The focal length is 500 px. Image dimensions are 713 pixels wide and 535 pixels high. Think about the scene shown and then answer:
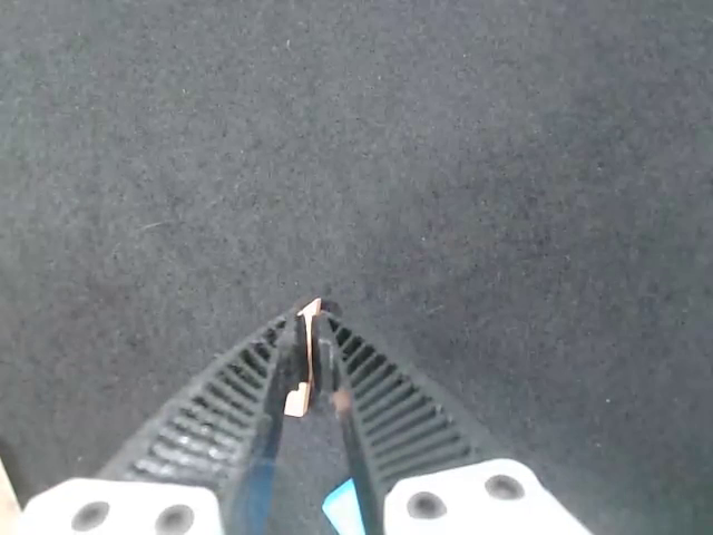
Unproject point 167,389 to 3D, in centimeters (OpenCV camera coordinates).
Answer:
(-6.5, 3.9, 16.3)

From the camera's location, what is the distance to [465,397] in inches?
5.87

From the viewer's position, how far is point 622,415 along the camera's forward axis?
0.14 m

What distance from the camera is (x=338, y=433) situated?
0.504 ft

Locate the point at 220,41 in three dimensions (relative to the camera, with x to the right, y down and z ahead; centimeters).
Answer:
(-5.2, -7.9, 17.5)

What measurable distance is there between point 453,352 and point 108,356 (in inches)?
4.45

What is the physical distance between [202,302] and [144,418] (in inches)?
1.63

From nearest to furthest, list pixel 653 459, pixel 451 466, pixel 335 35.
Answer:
pixel 451 466
pixel 653 459
pixel 335 35

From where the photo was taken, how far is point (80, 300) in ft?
0.56

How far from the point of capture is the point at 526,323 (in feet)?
0.49

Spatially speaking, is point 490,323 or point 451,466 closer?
point 451,466

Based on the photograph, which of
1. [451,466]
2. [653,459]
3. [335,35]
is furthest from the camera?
[335,35]

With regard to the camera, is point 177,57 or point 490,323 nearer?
point 490,323

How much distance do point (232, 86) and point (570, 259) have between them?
0.408 ft

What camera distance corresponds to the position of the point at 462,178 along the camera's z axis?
0.16 meters

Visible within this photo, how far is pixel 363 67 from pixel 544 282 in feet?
0.30

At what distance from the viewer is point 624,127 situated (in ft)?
0.50

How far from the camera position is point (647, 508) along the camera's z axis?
0.14 m

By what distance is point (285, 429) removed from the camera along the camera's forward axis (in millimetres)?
156

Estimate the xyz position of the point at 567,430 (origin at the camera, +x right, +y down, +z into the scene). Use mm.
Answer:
(57, 46, 144)

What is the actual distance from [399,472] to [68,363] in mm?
136

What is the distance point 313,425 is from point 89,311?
0.09m

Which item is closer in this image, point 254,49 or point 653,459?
point 653,459
